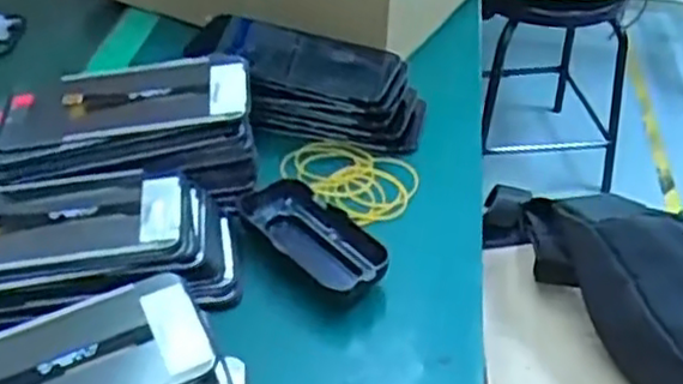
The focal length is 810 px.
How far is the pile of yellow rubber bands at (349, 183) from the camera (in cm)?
60.1
